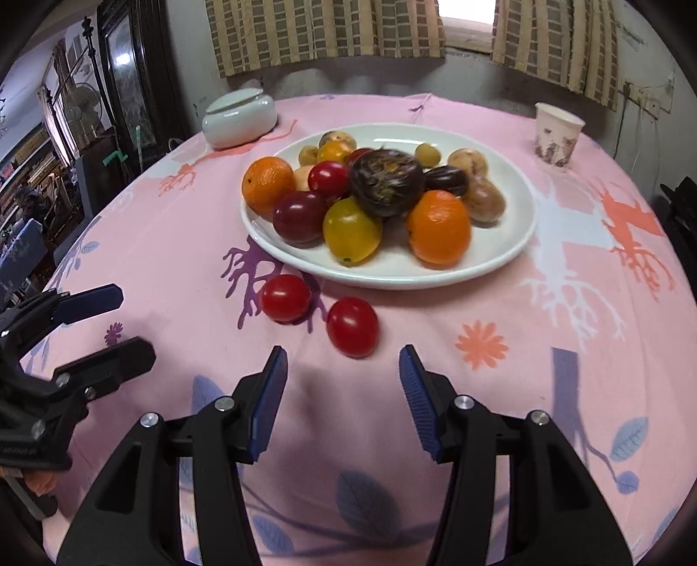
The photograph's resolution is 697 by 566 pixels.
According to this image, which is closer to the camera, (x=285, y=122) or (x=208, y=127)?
(x=208, y=127)

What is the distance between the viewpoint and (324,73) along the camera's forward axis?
0.812 metres

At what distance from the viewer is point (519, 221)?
172 mm

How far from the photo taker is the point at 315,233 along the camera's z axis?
0.183 m

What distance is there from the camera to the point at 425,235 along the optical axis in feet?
0.495

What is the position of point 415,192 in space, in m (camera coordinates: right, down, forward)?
(0.040, -0.053, 0.144)

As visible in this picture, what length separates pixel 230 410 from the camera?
7.3 centimetres

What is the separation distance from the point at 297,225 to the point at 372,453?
14.7cm

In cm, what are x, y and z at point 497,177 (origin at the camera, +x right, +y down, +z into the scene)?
(15.1, -10.6, 22.0)

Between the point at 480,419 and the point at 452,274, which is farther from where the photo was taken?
the point at 452,274

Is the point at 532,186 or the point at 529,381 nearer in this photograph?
the point at 529,381

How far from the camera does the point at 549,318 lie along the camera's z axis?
0.142 m

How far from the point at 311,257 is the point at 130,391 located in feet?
0.575

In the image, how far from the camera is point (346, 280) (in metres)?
0.139

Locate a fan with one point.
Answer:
(79, 109)

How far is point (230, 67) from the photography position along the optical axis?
79.0 cm

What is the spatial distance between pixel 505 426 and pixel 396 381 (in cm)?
7.3

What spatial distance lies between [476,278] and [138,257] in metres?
0.326
